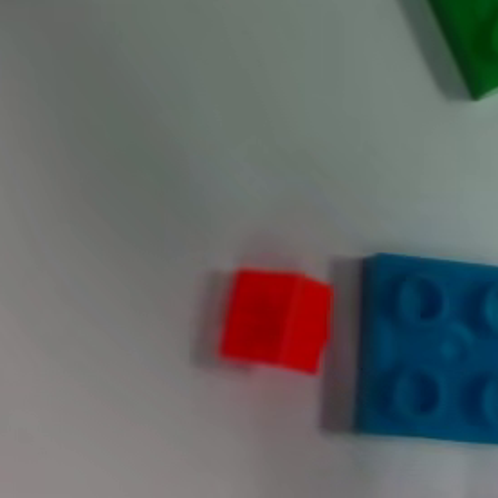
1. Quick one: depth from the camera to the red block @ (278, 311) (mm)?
183 mm
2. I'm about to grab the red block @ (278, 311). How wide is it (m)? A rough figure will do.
0.02 m
